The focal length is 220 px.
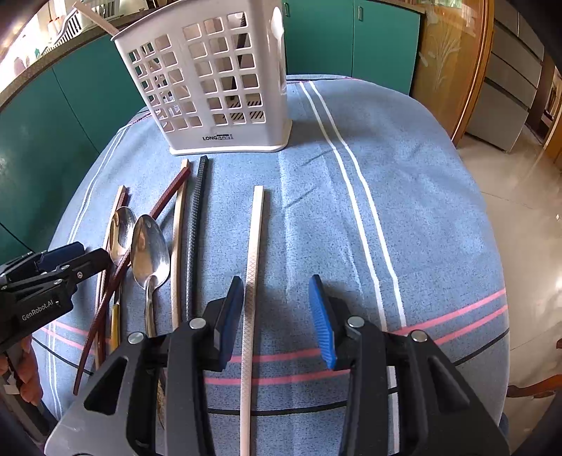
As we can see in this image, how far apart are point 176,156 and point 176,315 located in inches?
6.82

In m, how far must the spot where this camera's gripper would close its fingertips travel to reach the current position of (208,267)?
0.052

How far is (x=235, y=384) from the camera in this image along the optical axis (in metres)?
0.100

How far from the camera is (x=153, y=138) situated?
0.242 meters

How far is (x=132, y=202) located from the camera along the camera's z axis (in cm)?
18.7

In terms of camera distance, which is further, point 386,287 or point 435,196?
point 435,196

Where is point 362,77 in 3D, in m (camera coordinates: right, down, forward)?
(0.547, -0.982, 1.082)

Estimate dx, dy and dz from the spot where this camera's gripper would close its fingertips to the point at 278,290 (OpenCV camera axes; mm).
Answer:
(-1, 3, 1)

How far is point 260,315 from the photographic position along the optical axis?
123 mm

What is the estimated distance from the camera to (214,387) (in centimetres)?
9.9

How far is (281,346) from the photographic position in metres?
0.112

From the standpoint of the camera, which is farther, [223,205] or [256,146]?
[256,146]

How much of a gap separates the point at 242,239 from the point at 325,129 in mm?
145

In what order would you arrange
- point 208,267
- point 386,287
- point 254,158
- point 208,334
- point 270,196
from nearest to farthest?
point 208,334, point 386,287, point 208,267, point 270,196, point 254,158

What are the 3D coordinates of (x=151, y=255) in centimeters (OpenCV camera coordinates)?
(-9.1, 2.0, 13.7)

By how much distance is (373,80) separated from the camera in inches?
42.48

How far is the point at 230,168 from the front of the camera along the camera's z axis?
0.630 ft

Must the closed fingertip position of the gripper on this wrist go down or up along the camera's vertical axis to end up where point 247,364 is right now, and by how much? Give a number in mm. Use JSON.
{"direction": "down", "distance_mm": 42}

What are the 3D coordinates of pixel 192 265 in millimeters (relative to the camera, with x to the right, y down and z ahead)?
(-60, 26, 142)

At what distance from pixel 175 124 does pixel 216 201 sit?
97 mm

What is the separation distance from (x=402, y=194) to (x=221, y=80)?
0.173m

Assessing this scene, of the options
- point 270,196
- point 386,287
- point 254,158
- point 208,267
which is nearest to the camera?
point 386,287

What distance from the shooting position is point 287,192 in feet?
0.557

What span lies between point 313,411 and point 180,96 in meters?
0.252

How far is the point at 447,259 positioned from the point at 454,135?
3.269 feet

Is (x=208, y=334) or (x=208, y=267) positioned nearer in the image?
(x=208, y=334)

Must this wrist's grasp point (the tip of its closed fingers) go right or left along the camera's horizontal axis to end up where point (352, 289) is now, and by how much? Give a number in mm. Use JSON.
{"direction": "right", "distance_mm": 45}
